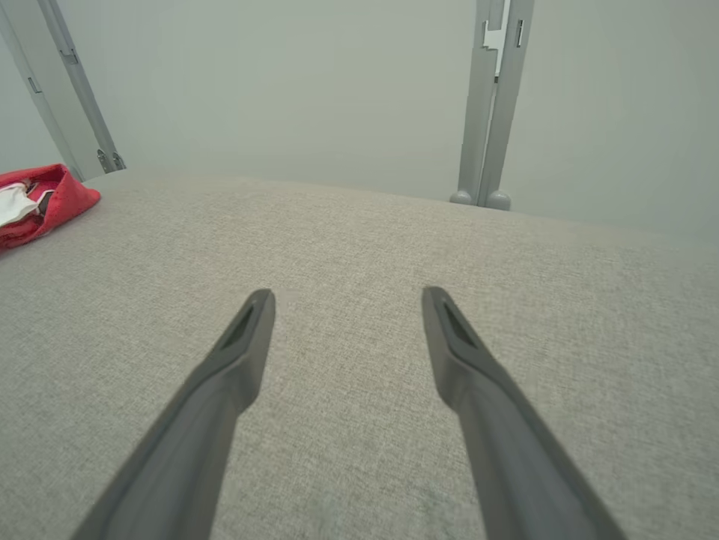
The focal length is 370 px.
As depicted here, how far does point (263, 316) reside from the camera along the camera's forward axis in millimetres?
94

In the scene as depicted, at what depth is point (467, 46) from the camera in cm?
56.4

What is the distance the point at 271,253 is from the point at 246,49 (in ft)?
1.928

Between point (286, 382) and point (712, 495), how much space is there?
0.645ft

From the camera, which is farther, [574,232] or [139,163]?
[139,163]

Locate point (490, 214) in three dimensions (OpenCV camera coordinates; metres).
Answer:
(0.129, -0.054, 0.375)

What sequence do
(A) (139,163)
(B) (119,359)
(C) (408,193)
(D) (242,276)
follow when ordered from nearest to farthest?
1. (B) (119,359)
2. (D) (242,276)
3. (C) (408,193)
4. (A) (139,163)

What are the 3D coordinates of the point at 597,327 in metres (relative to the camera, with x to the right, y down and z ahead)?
(0.143, 0.035, 0.231)

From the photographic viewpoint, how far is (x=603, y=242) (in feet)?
1.055

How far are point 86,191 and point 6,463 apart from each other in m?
0.326

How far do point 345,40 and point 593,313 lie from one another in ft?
1.933

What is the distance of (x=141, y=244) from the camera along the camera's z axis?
331 millimetres

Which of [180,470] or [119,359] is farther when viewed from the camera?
[119,359]

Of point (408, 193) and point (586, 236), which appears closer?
point (586, 236)

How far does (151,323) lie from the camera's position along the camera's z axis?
247mm

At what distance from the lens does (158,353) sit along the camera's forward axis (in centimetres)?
22.6

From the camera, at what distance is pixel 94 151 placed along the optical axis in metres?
0.995

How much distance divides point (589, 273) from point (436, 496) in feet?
0.666

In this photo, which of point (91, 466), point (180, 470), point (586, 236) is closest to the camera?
point (180, 470)

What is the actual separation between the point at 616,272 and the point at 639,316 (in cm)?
5.0

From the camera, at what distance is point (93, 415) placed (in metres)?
0.194

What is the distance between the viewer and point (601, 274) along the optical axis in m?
0.277

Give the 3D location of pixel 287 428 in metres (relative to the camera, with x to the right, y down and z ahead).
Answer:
(-0.036, 0.080, 0.184)
